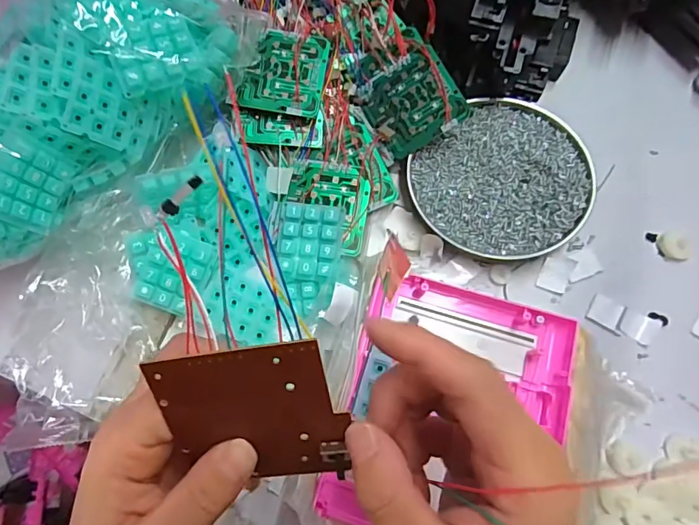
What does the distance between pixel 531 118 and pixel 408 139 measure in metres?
0.104

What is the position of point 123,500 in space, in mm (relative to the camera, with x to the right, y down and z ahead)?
(-90, 94, 173)

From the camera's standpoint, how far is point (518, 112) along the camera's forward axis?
15.68 inches

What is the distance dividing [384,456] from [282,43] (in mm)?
326

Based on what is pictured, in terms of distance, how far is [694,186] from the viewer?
15.87 inches

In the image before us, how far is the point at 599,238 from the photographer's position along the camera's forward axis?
388 mm

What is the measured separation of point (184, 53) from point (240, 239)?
0.455ft

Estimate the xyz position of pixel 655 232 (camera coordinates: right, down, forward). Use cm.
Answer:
(23.0, -2.4, 38.9)

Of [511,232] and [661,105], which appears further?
[661,105]

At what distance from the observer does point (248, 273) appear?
35.7 centimetres

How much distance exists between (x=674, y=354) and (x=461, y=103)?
23.6cm

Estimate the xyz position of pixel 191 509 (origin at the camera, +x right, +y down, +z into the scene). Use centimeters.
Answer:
(-6.1, 9.4, 17.1)

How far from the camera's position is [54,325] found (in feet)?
1.080

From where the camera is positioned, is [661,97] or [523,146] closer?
[523,146]

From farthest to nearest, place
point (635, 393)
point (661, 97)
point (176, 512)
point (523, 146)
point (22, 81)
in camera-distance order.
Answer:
point (661, 97)
point (523, 146)
point (635, 393)
point (22, 81)
point (176, 512)

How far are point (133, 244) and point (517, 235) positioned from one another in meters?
0.295

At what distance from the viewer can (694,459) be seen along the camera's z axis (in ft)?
1.116

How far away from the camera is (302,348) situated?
0.165 metres

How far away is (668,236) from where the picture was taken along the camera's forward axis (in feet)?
1.268

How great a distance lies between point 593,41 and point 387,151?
224mm

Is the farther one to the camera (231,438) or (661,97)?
(661,97)

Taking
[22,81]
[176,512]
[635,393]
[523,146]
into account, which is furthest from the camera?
[523,146]

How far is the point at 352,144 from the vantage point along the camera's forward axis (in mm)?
373
